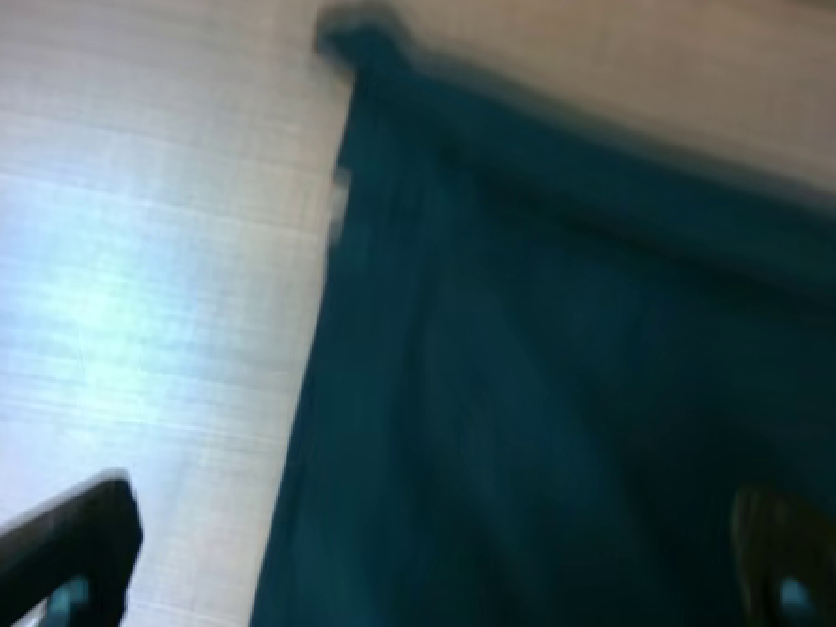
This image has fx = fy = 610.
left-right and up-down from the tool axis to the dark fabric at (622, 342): right: 8.2 cm, down: 6.7 cm
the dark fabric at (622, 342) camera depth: 27.0 cm
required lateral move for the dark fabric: right
